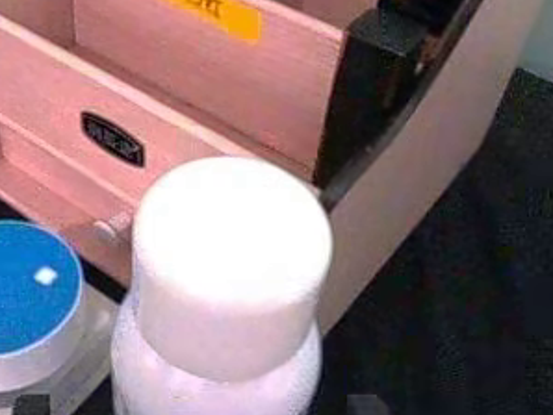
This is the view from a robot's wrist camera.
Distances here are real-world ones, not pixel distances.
How far does point (390, 232) sit from point (268, 389)? No need to be exact. Tell me briefly. Answer: Roughly 0.16 m.
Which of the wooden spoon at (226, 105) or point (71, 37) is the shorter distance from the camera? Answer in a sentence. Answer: This image doesn't seem to have a wooden spoon in it.
Locate a bottle and estimate the distance from the camera (metres). Answer: (216, 371), 0.13 m
